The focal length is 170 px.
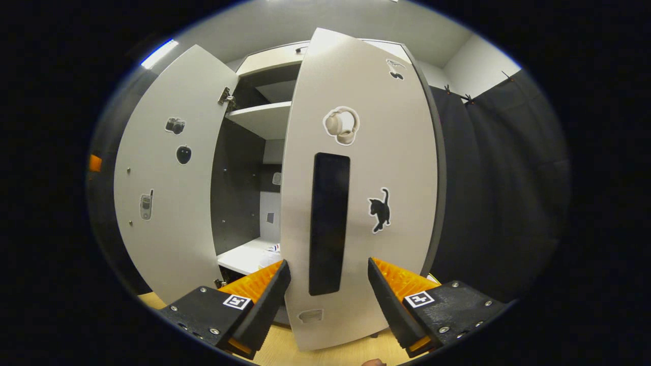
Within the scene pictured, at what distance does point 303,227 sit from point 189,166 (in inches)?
11.52

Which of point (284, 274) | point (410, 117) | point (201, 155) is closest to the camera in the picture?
point (284, 274)

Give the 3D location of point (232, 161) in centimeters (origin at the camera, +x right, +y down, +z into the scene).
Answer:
(-26.4, -8.1, 39.6)

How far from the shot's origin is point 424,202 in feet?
0.593

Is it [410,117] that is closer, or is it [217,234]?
[410,117]

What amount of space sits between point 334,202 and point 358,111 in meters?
0.115

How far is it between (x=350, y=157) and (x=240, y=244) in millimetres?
486

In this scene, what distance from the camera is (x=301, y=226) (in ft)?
0.483

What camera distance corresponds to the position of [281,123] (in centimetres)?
41.3

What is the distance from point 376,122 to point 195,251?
44.0 centimetres

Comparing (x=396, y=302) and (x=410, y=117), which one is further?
(x=410, y=117)

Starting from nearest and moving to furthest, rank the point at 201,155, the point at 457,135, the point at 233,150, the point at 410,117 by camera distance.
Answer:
the point at 410,117 → the point at 201,155 → the point at 233,150 → the point at 457,135

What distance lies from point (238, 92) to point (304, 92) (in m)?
0.361

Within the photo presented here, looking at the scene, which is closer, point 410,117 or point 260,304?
point 260,304

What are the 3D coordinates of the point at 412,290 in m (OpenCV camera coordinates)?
(0.054, 0.074, 0.073)

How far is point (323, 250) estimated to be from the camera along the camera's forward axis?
0.152m

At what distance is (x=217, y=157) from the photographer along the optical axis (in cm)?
33.5

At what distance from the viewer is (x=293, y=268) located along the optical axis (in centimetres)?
14.5

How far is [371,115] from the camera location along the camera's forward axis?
16.3 cm

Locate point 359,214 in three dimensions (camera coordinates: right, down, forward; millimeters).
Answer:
(33, 31, 161)

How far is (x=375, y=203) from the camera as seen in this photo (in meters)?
0.165

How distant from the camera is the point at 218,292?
0.060 metres

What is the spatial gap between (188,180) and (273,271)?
0.948 feet
